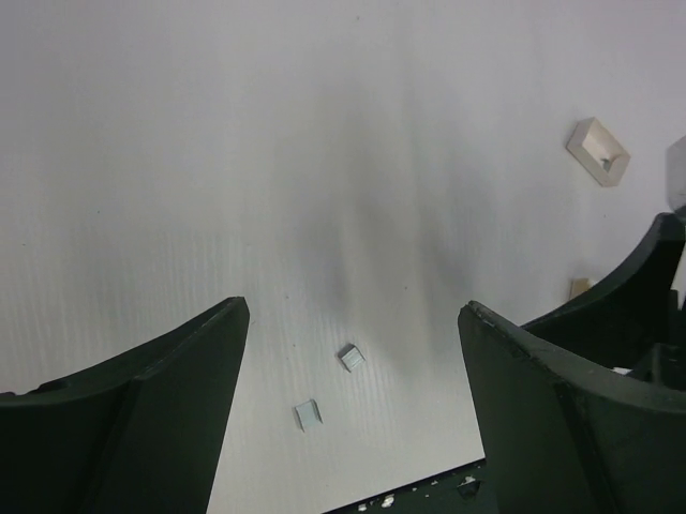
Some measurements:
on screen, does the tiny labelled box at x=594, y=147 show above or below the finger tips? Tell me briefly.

In the image, the tiny labelled box at x=594, y=147 is above the finger tips.

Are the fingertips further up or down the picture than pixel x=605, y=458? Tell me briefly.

The fingertips are further up in the picture.

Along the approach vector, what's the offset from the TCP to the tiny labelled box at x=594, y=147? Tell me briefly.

8.5 inches in the pointing direction.

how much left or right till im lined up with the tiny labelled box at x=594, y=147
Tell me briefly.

For the tiny labelled box at x=594, y=147: 8.0 inches right.

